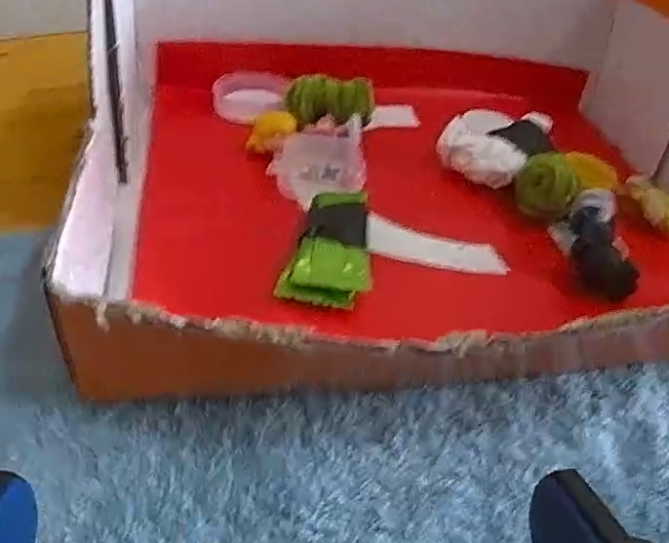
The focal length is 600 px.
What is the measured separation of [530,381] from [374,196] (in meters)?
0.103

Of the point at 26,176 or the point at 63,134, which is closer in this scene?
the point at 26,176

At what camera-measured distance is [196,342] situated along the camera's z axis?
0.134 m

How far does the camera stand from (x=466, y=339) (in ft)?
0.448

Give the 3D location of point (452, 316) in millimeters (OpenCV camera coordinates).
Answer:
(40, 15, 197)

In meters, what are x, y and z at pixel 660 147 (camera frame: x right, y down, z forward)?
(0.178, -0.068, 0.286)

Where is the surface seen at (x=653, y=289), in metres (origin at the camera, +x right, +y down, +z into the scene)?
(0.132, 0.006, 0.222)

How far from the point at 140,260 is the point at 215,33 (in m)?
0.149

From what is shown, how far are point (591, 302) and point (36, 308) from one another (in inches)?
7.84

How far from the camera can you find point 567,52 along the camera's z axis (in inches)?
12.91

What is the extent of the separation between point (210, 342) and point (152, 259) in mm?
79

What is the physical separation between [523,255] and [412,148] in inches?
3.37

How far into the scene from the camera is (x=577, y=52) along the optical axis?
1.076ft

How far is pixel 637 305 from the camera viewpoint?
0.212 metres

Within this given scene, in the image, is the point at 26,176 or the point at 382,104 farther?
the point at 382,104

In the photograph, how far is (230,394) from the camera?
0.536ft

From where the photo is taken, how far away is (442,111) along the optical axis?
32.1 cm

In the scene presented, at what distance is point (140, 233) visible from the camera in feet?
0.699

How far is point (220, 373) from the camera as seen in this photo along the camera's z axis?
5.84 inches

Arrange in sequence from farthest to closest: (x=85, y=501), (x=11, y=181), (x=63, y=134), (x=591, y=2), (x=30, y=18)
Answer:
(x=30, y=18), (x=591, y=2), (x=63, y=134), (x=11, y=181), (x=85, y=501)

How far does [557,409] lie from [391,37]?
0.718ft

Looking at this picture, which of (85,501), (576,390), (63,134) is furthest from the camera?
(63,134)
